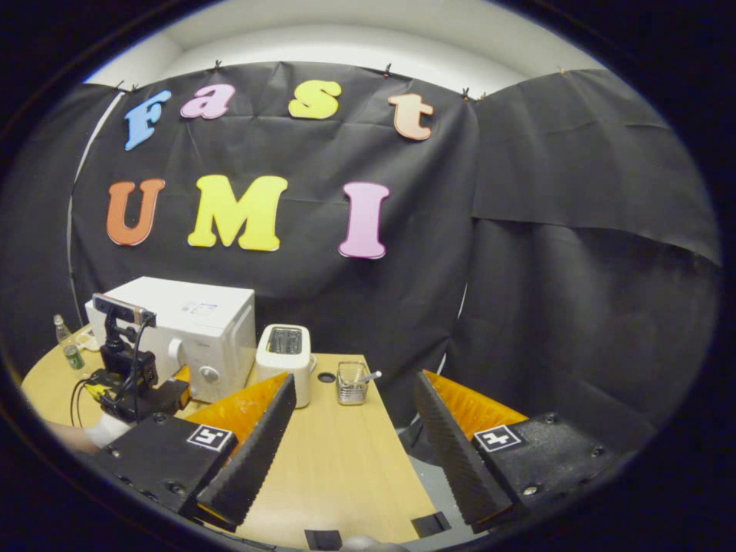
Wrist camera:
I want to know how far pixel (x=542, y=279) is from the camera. Close to 23.9 inches.
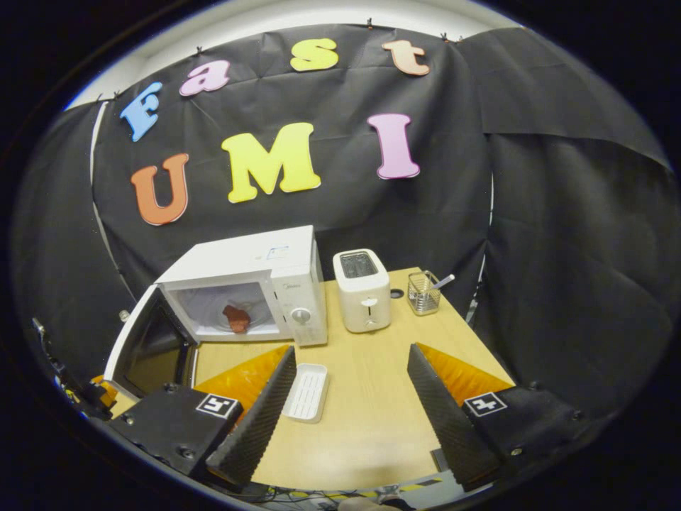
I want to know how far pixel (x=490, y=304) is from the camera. Close to 38.7 inches.
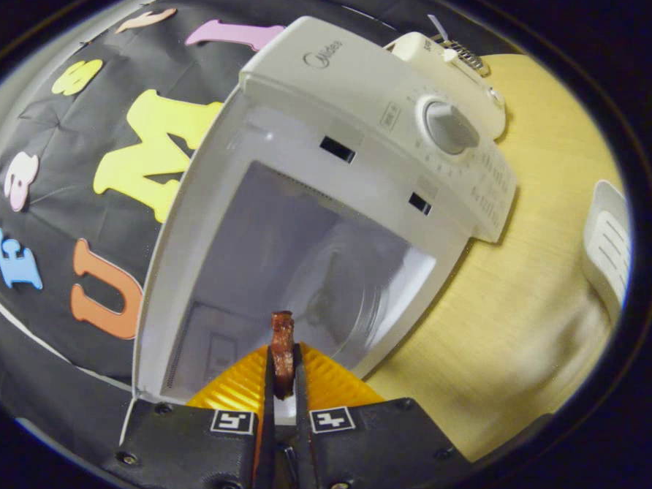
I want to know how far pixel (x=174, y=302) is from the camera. Close to 4.6 inches.
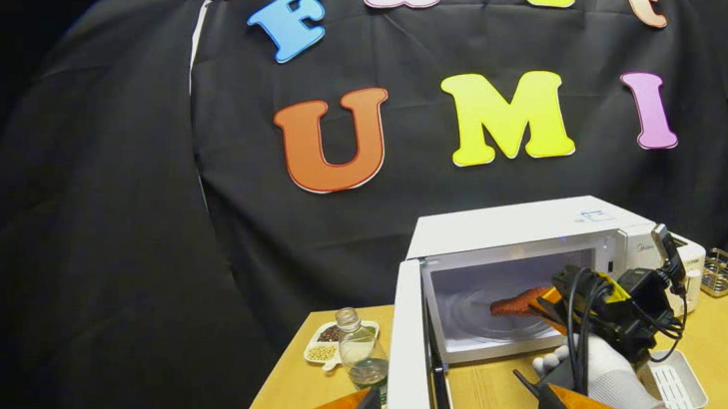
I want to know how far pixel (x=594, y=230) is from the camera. Close to 14.2 inches.
